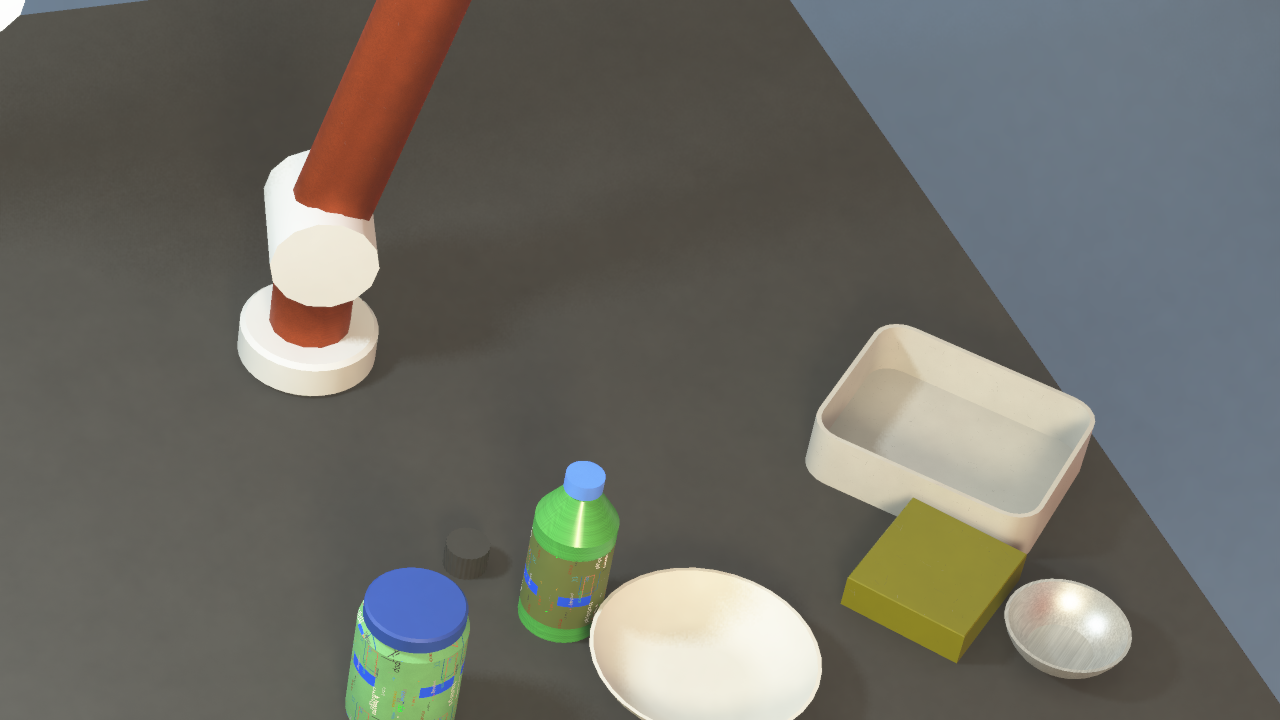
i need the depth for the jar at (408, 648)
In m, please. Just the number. 2.55
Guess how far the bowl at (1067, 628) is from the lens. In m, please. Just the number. 2.82
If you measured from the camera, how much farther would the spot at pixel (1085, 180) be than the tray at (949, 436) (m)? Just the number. 1.34
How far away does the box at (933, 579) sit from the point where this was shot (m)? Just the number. 2.80
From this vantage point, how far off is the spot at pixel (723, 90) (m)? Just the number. 3.29
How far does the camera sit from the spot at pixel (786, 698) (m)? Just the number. 2.70
